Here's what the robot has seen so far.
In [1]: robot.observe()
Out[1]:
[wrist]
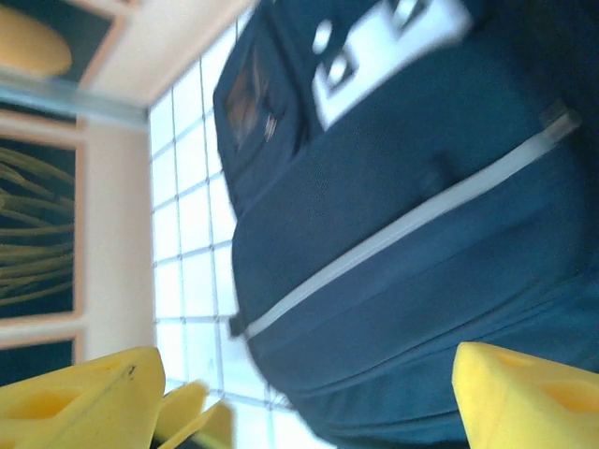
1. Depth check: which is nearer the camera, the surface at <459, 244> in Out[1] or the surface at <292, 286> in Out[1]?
the surface at <459, 244> in Out[1]
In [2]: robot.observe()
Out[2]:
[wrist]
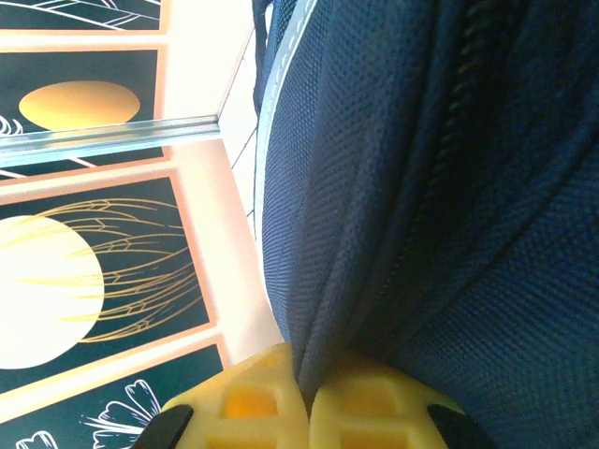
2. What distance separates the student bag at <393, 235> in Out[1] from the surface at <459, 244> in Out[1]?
3.6 cm
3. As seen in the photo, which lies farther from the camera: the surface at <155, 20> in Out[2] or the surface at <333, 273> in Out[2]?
the surface at <155, 20> in Out[2]
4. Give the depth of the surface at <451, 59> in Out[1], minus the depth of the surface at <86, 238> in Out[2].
-47.1 cm
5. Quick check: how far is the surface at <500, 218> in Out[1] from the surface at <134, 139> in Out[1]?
77.0 cm
